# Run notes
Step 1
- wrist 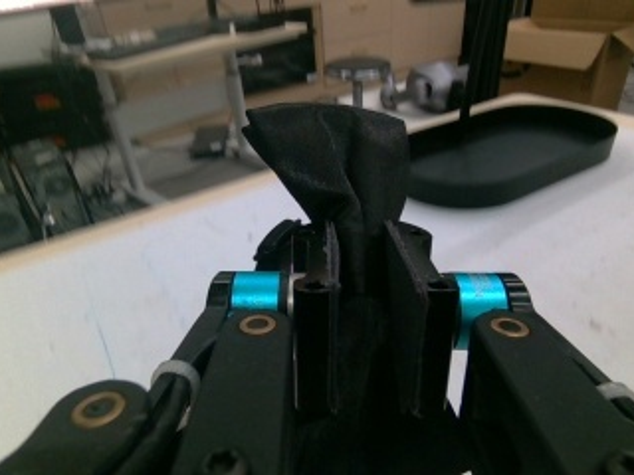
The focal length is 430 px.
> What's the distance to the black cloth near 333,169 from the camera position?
Around 11.4 centimetres.
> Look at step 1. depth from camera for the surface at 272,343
The camera is 6.7 centimetres from the surface at 272,343.
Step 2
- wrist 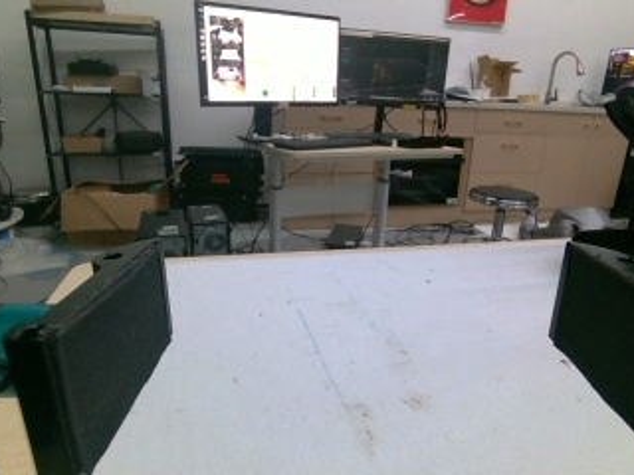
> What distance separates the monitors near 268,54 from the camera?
Maybe 168.9 centimetres.
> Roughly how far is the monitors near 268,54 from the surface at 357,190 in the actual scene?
Around 76.6 centimetres, point to point.
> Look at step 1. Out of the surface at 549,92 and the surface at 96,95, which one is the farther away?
The surface at 96,95 is more distant.
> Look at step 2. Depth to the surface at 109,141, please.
Approximately 288.3 centimetres.
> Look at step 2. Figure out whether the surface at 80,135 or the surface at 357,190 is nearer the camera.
The surface at 357,190, it seems.
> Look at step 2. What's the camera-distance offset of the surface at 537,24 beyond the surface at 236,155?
The surface at 537,24 sits 60.3 centimetres further back.
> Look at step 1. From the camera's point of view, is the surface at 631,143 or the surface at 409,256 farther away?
The surface at 631,143 lies farther out.
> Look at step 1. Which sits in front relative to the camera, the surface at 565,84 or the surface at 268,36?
That's the surface at 268,36.
